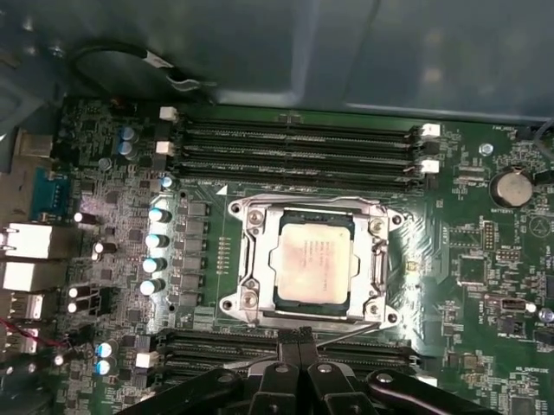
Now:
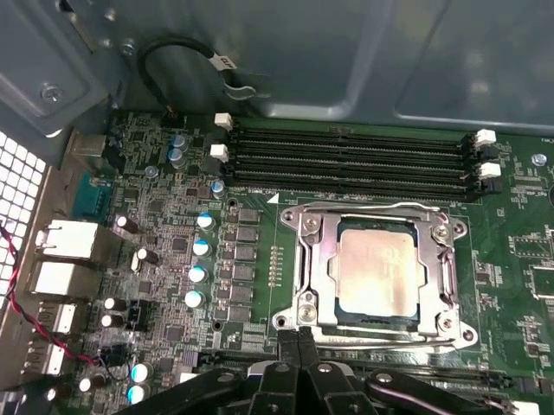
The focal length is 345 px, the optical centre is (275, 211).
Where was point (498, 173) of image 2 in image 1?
[436, 170]
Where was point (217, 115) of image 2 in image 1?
[162, 109]
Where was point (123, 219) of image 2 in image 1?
[79, 215]
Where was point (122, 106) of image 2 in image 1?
[70, 94]
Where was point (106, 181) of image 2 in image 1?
[63, 174]
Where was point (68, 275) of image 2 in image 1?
[30, 274]
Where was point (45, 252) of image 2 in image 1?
[7, 253]
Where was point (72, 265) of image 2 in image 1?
[32, 265]
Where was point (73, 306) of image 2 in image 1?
[40, 296]
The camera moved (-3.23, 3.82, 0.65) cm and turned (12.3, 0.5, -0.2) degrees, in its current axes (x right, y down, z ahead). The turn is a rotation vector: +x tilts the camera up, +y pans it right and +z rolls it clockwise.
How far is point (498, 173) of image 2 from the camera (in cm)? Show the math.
Match in image 1: (436, 170)
Lens distortion: small
With the camera's turn undone = (436, 170) rotated by (-12.3, -0.5, 0.2) degrees = (432, 245)
Disparity in y = 245 − 173 = 72 px
Pixels from centre = 245 − 211 = 34 px
Depth = (focal length × move down − pixels from centre × move ahead) / disparity = (345 × 3.82 − 34 × 0.65) / 72 = (1317.9 − 22.1) / 72 = 1295.8 / 72 = 18.0 cm
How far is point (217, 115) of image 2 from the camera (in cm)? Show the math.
Match in image 1: (162, 109)
Lens distortion: small
With the camera's turn undone = (162, 109) rotated by (-12.3, -0.5, 0.2) degrees = (163, 185)
Disparity in y = 185 − 115 = 70 px
Pixels from centre = 185 − 211 = -26 px
Depth = (focal length × move down − pixels from centre × move ahead) / disparity = (345 × 3.82 − (-26) × 0.65) / 70 = (1317.9 − (-16.9)) / 70 = 1334.8 / 70 = 19.1 cm
